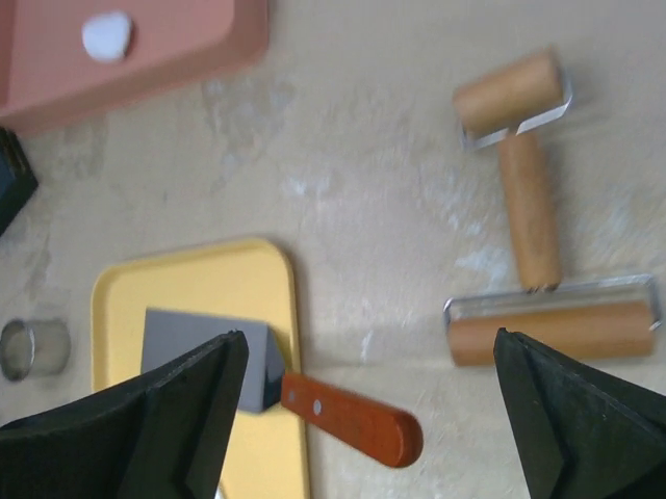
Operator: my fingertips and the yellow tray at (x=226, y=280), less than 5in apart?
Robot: No.
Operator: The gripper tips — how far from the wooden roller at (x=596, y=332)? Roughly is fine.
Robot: 6in.
